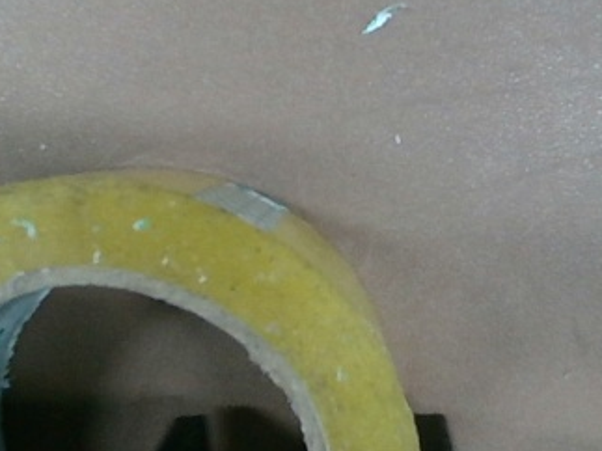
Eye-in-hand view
What's the depth of the point at column 543, row 179 in this frame?
(A) 0.312 m
(B) 0.155 m
Answer: B
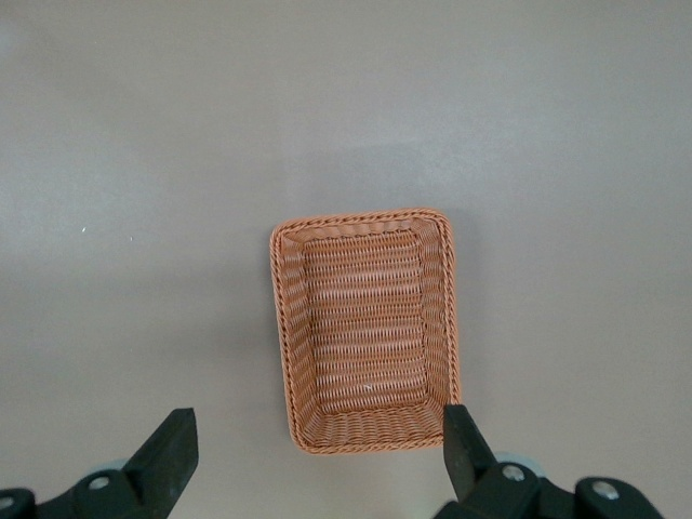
What's the depth of the point at column 355, row 63 in this frame?
(A) 1.011 m
(B) 1.754 m
(C) 0.583 m
Answer: C
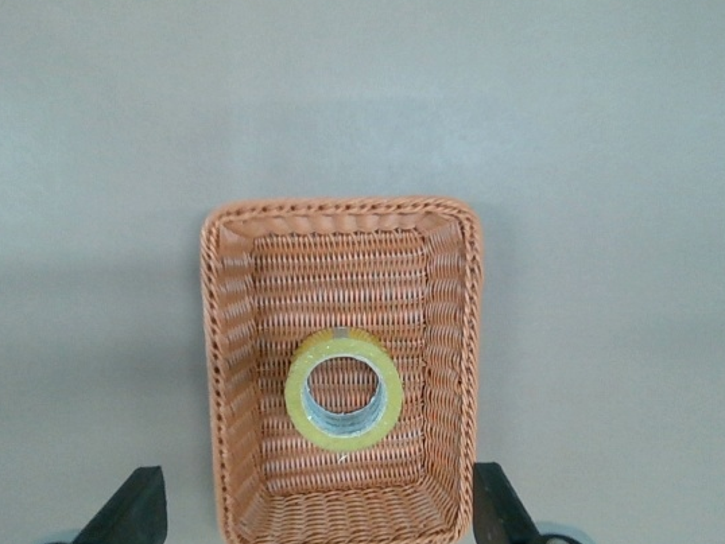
What's the depth of the point at column 421, row 450 in this frame?
(A) 0.544 m
(B) 1.020 m
(C) 0.291 m
Answer: A
